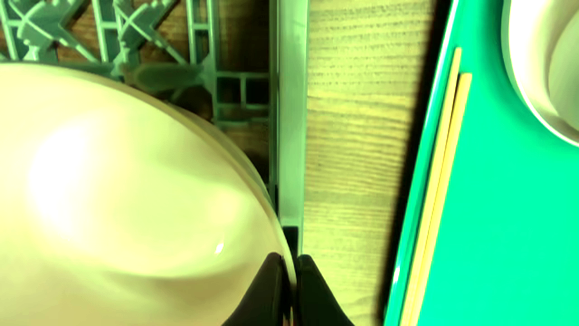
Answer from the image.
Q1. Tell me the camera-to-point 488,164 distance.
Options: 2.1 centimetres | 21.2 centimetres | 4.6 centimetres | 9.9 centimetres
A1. 21.2 centimetres

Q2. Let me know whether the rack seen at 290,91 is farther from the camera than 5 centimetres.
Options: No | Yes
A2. Yes

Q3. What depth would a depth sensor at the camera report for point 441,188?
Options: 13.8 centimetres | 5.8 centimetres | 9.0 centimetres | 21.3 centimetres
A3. 21.3 centimetres

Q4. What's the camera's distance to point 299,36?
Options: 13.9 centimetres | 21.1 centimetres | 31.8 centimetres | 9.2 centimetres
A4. 9.2 centimetres

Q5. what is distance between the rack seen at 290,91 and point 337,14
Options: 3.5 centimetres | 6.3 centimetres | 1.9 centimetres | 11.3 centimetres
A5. 11.3 centimetres

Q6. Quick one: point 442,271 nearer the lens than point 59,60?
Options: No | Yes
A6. No

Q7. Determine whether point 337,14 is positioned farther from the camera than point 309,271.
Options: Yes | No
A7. Yes

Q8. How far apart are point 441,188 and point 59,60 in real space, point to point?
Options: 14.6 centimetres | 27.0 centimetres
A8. 27.0 centimetres

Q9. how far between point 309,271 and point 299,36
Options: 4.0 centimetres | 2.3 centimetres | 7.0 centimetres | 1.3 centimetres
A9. 7.0 centimetres

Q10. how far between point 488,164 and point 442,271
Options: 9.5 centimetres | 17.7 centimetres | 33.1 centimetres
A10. 9.5 centimetres

